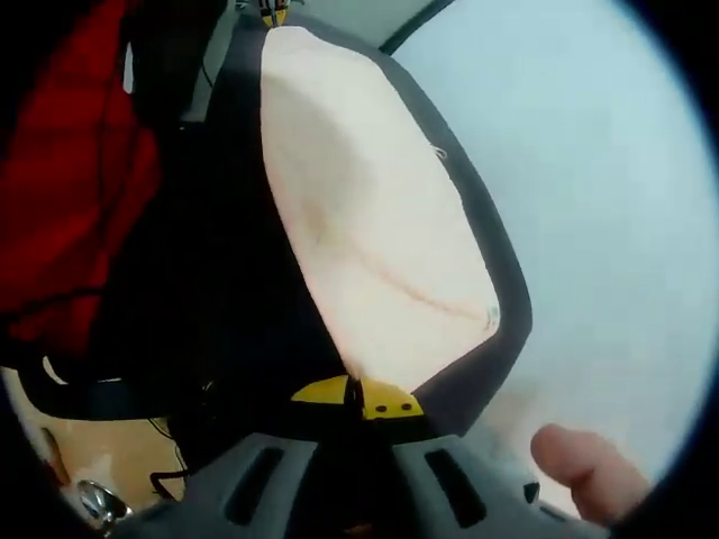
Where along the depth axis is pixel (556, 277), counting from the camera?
The depth is 45.6 cm.
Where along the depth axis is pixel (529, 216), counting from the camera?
The depth is 50.6 cm.
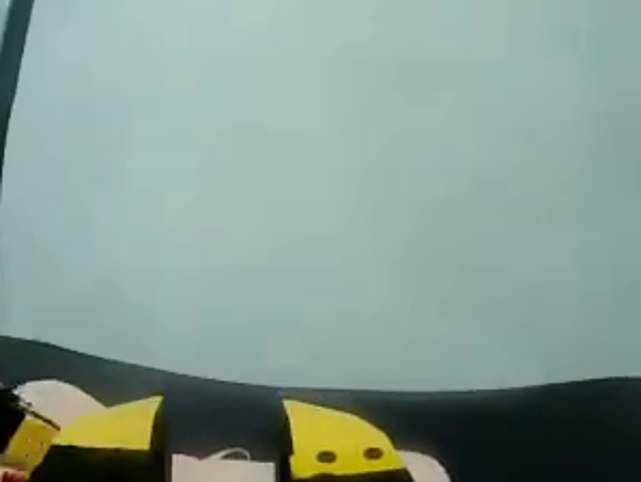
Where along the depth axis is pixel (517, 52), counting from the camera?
The depth is 52.3 cm.
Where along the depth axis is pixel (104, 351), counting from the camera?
The depth is 72.8 cm.
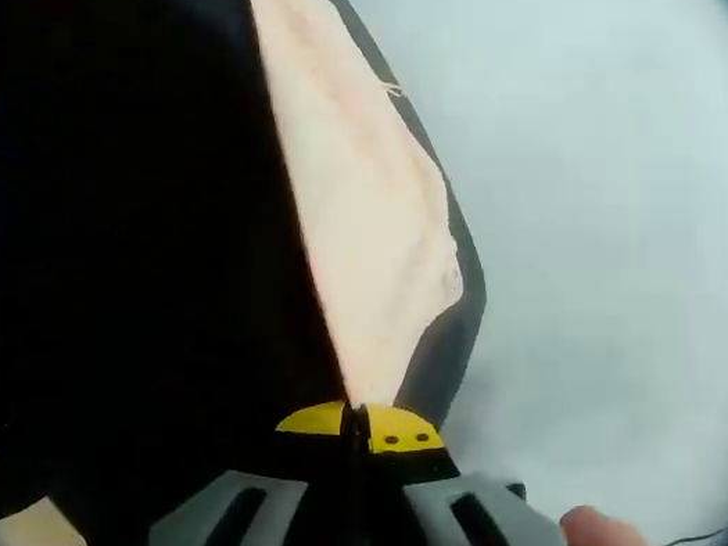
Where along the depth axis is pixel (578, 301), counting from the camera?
The depth is 50.2 cm.
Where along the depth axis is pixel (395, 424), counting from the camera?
The depth is 9.3 cm.
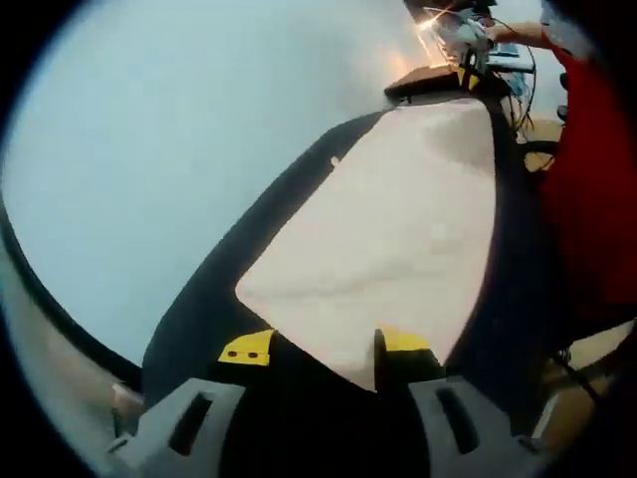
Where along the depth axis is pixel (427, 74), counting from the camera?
The depth is 108.3 cm.
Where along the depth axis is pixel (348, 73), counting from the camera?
The depth is 93.9 cm.
